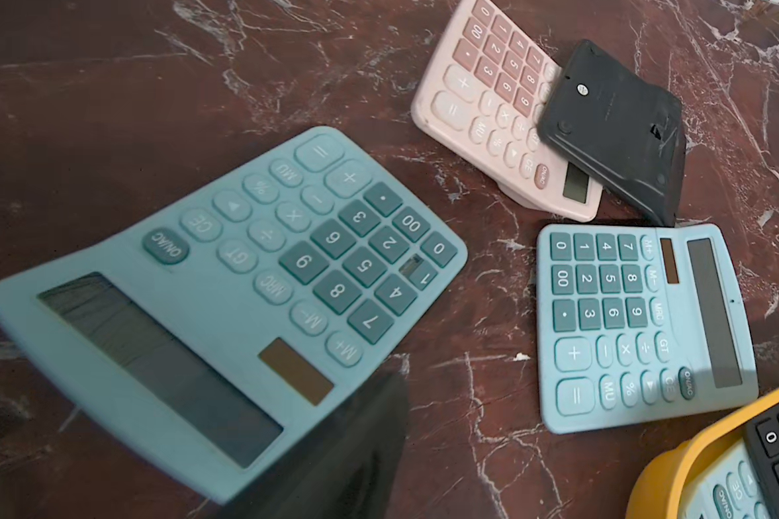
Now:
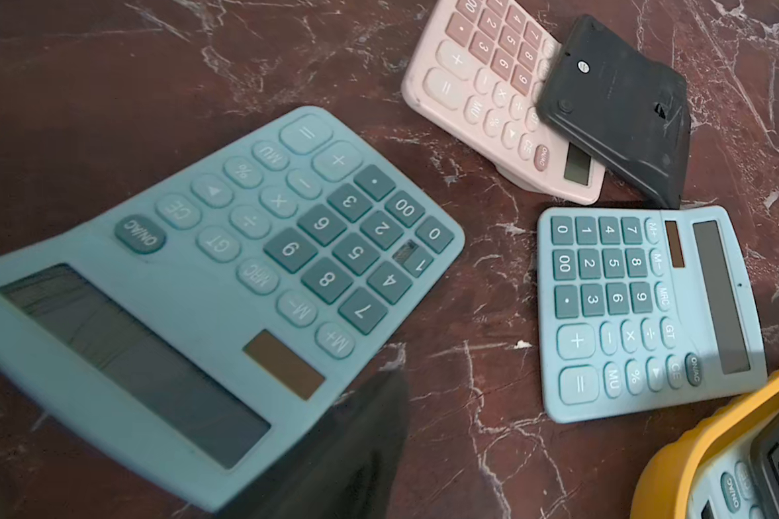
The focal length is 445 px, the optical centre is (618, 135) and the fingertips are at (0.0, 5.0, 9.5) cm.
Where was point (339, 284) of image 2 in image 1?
[349, 295]
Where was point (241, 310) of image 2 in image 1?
[257, 318]
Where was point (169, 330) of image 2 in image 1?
[191, 336]
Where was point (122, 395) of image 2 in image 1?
[146, 394]
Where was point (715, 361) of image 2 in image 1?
[708, 376]
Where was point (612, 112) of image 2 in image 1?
[609, 133]
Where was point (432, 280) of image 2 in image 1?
[436, 293]
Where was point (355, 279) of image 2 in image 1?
[364, 290]
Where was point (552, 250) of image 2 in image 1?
[551, 265]
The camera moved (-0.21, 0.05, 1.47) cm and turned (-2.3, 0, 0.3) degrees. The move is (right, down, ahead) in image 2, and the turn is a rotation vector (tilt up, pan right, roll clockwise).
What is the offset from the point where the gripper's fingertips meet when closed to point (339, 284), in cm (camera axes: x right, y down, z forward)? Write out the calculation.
Same point in image 1: (349, 295)
Lens distortion: small
Corrected for the turn = (349, 295) rotated by (2.3, 0, -0.3) degrees = (353, 276)
Disparity in x = 353 - 339 = 14 px
Pixels from centre = 353 - 618 = -265 px
Depth = (focal length * move right - pixels from centre * move ahead) / disparity = (445 * (-0.21) - (-265) * 1.47) / 14 = (-93.45 - (-389.55)) / 14 = 296.1 / 14 = 21.2 cm
Right of the camera ≈ -13.3 cm
Down from the camera ≈ 6.6 cm
From the fingertips = (right, down, depth) - fingertips = (-13.3, 6.6, 21.2) - (0.0, 5.0, 9.5) = (-13.3, 1.6, 11.7) cm
If I closed now, would that point be between the fingertips? no
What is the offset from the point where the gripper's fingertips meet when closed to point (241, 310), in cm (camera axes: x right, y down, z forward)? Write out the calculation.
Same point in image 1: (257, 318)
Lens distortion: small
Corrected for the turn = (257, 318) rotated by (2.3, 0, -0.3) degrees = (264, 299)
Disparity in x = 264 - 241 = 23 px
Pixels from centre = 264 - 618 = -354 px
Depth = (focal length * move right - pixels from centre * move ahead) / disparity = (445 * (-0.21) - (-354) * 1.47) / 23 = (-93.45 - (-520.38)) / 23 = 426.93 / 23 = 18.6 cm
Right of the camera ≈ -15.8 cm
Down from the camera ≈ 6.8 cm
From the fingertips = (right, down, depth) - fingertips = (-15.8, 6.8, 18.6) - (0.0, 5.0, 9.5) = (-15.8, 1.8, 9.1) cm
If I closed now, would that point be between the fingertips? no
